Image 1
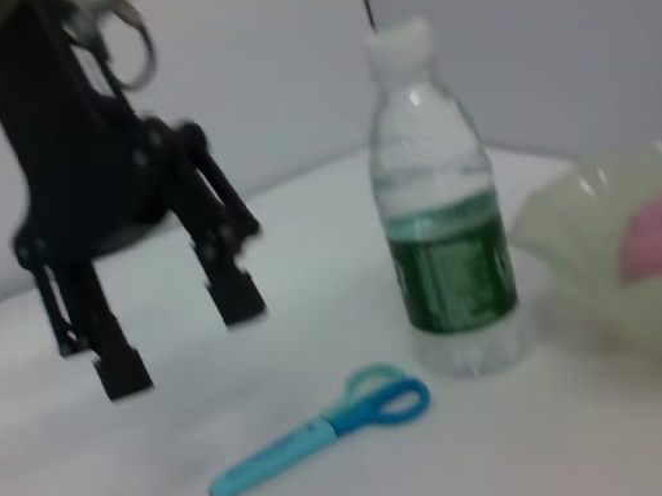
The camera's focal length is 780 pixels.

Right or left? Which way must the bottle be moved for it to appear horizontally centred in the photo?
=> Left
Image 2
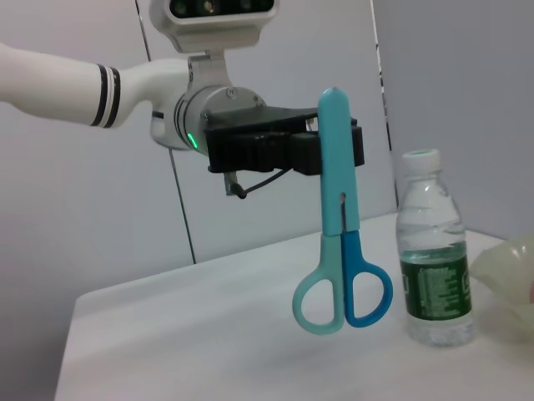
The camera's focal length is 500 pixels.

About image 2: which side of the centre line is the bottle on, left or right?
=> Right
